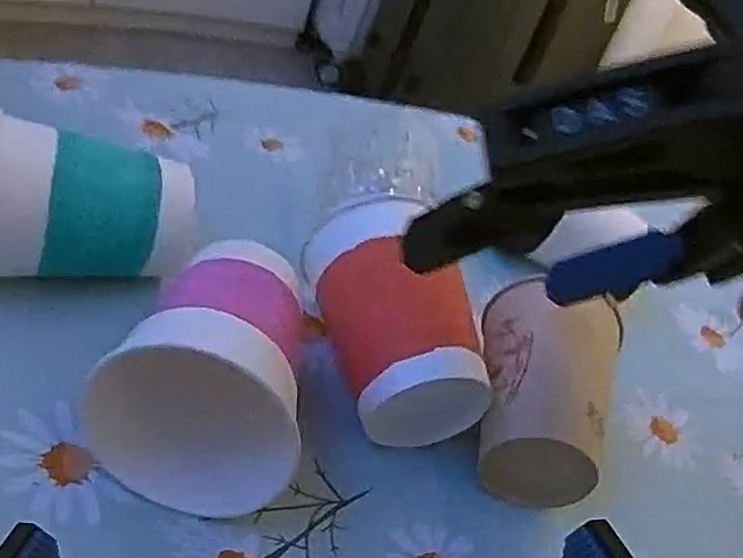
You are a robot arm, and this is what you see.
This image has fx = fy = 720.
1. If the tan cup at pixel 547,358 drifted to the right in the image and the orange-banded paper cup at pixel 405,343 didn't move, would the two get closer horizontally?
No
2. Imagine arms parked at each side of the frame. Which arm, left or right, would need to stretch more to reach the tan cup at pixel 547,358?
Left
